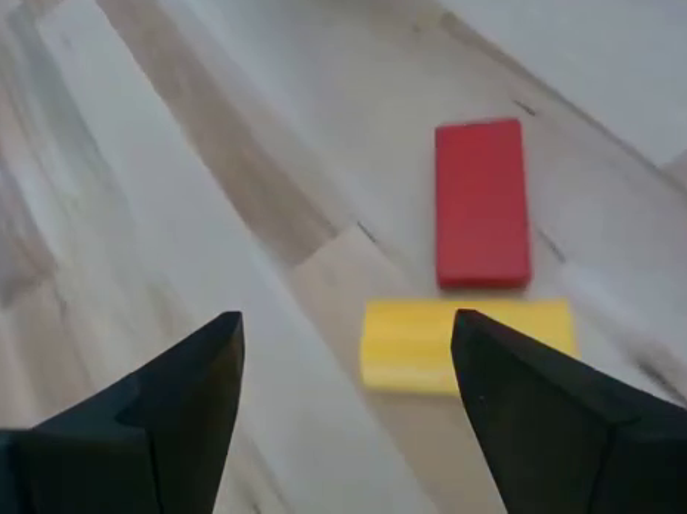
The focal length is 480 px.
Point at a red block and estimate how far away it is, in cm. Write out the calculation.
Location: (483, 253)
Endpoints: (436, 203), (525, 203)
Size in the image = 525 - 436 = 89 px
Physical size ≈ 2.9 cm
Depth = focal length × physical size / size in the image = 480 × 2.9 / 89 = 15.6 cm
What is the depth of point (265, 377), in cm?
18.4
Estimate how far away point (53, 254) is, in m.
0.24
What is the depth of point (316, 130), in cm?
21.6
